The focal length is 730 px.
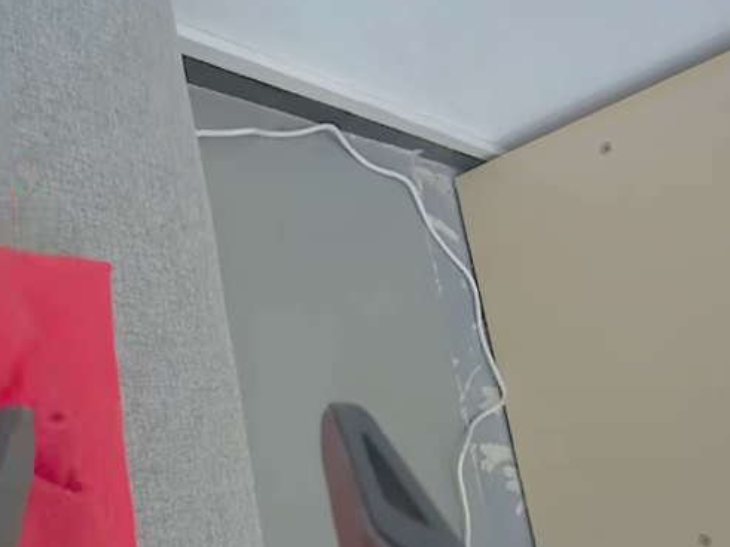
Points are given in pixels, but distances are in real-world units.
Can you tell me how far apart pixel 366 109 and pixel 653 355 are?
16.06 inches

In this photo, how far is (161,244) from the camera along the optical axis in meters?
0.258

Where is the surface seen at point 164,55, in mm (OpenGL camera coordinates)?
(-84, 92, -307)

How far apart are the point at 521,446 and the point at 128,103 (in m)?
0.768

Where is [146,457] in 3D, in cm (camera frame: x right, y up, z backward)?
(-6.8, -5.8, -21.9)

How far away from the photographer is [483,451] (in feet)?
2.999

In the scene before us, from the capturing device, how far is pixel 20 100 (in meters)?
0.231

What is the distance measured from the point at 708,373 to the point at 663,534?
17.2cm

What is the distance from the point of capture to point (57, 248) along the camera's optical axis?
21.9 centimetres

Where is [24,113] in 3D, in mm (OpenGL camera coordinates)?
(-111, 54, -230)

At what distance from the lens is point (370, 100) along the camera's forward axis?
0.851m

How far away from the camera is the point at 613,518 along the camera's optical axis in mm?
850

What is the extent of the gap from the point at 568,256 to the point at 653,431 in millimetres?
226

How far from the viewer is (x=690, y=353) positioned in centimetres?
83.2

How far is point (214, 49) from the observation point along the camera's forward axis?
2.384ft

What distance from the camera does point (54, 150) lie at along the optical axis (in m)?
0.235
